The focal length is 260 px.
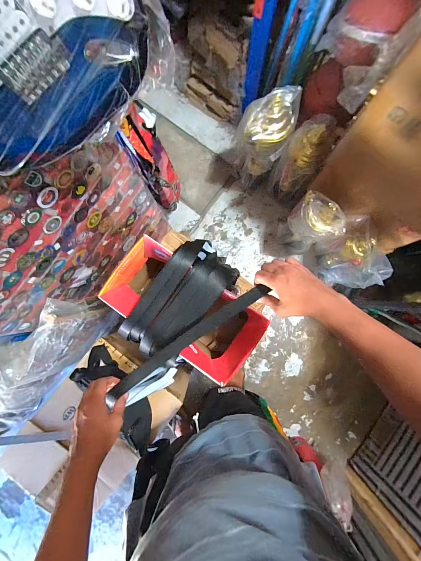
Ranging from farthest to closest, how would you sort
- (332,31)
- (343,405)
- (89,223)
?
(343,405) > (332,31) > (89,223)

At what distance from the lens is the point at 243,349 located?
73.5 cm

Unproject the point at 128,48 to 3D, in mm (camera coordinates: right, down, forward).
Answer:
(-114, -326, 361)

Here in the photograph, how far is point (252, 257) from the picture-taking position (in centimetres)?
142.2

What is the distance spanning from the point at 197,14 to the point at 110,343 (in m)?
1.424

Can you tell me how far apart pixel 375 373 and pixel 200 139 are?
1507 millimetres

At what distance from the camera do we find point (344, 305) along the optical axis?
427 mm

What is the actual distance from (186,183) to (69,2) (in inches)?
47.26

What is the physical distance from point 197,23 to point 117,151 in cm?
96.0

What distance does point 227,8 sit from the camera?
100.8 cm

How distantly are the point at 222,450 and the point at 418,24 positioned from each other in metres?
1.021

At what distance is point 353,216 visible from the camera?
3.509 ft

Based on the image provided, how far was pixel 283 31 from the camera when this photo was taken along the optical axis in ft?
3.450

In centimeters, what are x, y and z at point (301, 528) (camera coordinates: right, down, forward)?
(11.8, 32.2, 33.5)

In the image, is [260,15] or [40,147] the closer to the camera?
[40,147]

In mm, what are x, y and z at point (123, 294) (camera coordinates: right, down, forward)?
(-254, 41, 756)

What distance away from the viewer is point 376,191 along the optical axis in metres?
0.949

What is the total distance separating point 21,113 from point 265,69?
1241mm

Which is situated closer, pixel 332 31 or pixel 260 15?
pixel 332 31

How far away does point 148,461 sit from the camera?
0.776 meters

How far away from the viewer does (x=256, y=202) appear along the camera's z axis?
1.433m

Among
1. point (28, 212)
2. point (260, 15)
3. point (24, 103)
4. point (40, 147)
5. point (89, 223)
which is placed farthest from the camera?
point (260, 15)

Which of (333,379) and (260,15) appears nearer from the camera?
(260,15)
